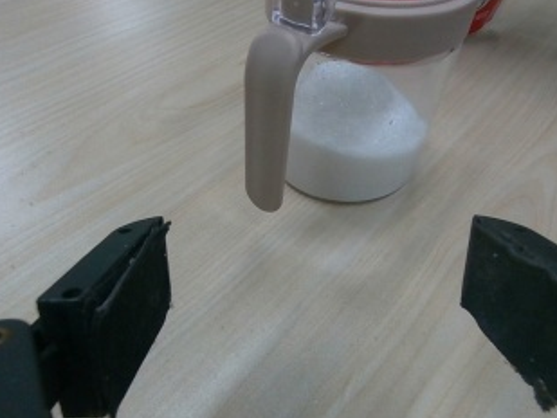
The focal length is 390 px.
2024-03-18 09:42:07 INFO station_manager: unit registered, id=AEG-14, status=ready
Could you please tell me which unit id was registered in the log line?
The registered unit id is AEG-14.
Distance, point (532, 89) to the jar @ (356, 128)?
0.183 m.
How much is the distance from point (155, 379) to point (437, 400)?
0.100 m.
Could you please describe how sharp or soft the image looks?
The image looks somewhat soft and grainy, though the main shapes are still clear.
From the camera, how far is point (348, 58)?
0.134 m.
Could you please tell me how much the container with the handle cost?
Sorry, I can't tell from a photo.
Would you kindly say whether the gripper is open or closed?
The gripper is open.
